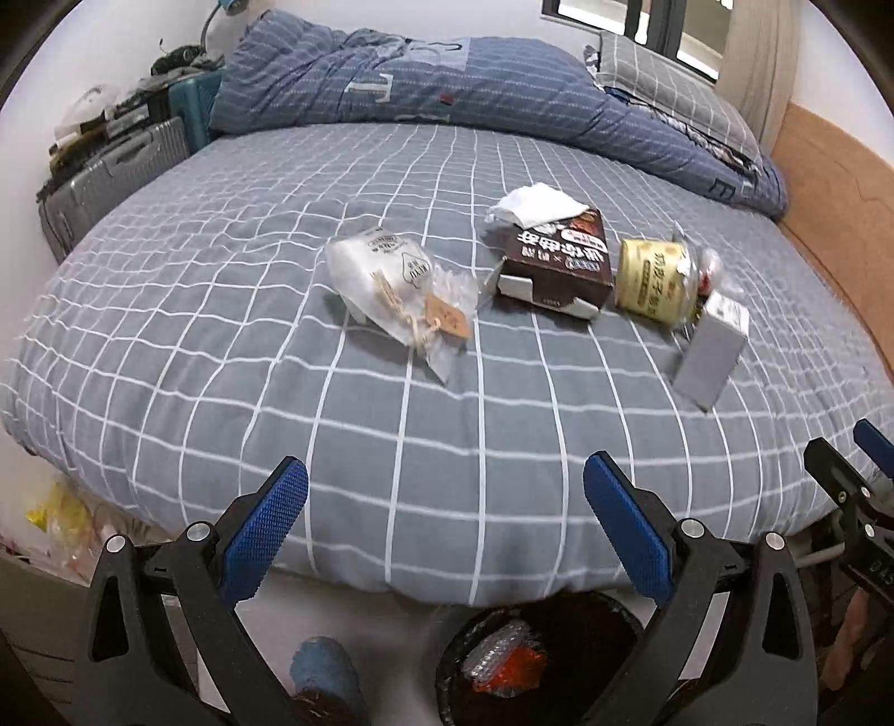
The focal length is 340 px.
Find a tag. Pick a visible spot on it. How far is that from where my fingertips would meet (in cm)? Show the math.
Where the fingertips would meet: pixel (442, 456), depth: about 13.1 cm
Tag: pixel (454, 324), depth: about 23.1 cm
Ahead = object depth - fingertip depth = 23.1 - 13.1 = 10.0 cm
Right of the fingertips: about 0.8 cm
Down from the fingertips: about -6.4 cm
Total distance = sqrt(ahead^2 + right^2 + down^2) = sqrt(10.0^2 + 0.8^2 + (-6.4)^2) = 11.9 cm
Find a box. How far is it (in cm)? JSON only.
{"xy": [557, 266], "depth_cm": 24.9}
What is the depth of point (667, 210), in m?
0.546
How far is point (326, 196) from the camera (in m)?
0.387
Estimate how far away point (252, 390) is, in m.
0.198
